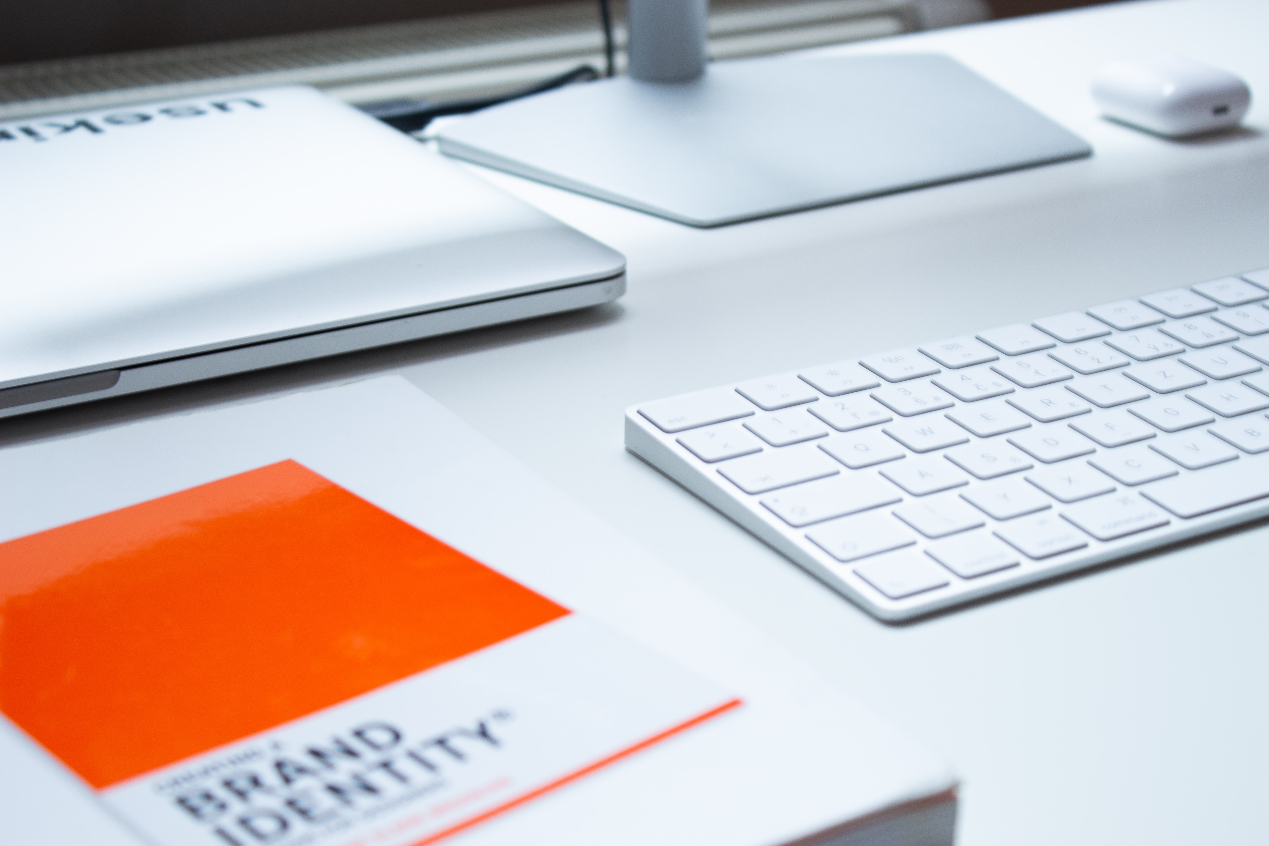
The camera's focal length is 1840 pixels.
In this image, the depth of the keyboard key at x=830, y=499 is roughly thirty-nine centimetres.
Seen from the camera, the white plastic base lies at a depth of fifty-five centimetres.
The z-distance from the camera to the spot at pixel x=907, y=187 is fifty-four centimetres.
